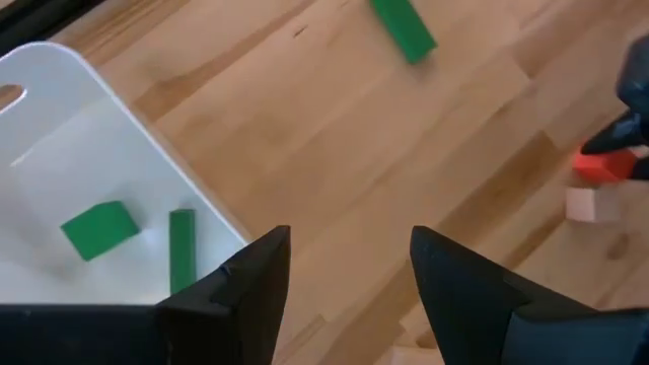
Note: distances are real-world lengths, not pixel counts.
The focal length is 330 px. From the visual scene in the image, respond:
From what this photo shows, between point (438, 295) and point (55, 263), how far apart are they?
288mm

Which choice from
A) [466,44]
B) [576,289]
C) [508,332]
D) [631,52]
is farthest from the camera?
[576,289]

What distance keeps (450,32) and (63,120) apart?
0.33m

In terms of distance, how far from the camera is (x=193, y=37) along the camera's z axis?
10.44 inches

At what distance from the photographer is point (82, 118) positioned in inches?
9.78

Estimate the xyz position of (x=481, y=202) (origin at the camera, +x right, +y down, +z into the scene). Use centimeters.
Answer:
(14.8, 1.6, 31.3)

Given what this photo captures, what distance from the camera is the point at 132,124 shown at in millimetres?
256

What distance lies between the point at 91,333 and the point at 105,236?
0.765 ft

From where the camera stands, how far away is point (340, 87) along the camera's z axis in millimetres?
287

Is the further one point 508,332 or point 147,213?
point 147,213

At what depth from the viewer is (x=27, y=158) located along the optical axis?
243mm

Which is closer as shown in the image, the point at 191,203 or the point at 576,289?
the point at 191,203

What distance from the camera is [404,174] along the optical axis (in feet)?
0.98

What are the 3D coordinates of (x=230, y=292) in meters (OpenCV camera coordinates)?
(-0.018, 0.020, 0.063)

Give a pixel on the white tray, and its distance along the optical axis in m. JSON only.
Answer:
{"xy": [61, 122], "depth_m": 0.242}

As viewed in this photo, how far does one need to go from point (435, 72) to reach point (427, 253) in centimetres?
25.4

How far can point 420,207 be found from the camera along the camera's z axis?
0.991 ft

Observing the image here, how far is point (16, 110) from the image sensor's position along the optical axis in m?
0.20
